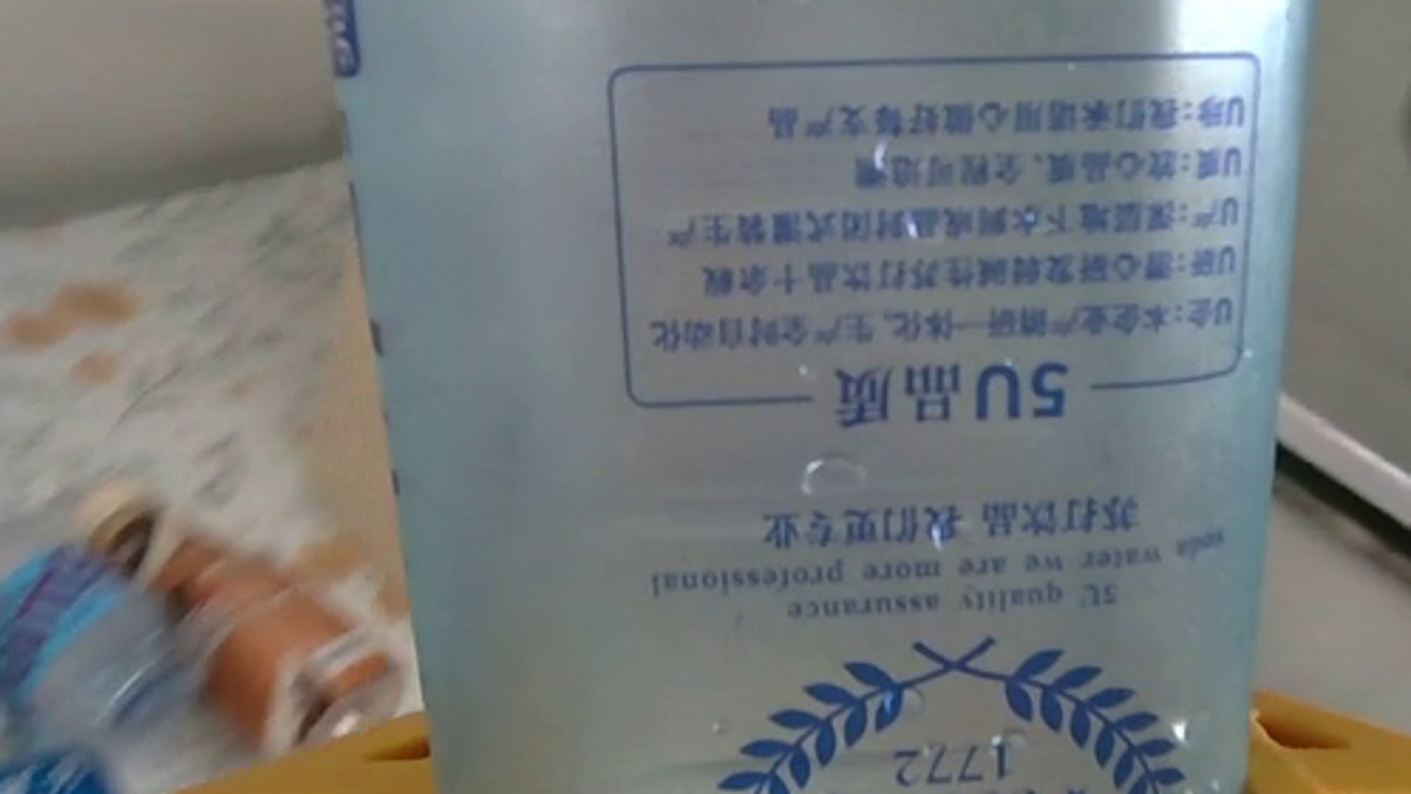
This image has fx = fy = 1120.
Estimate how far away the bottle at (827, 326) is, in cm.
6.2
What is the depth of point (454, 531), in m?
0.061
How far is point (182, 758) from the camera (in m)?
0.441
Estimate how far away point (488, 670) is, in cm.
6.2
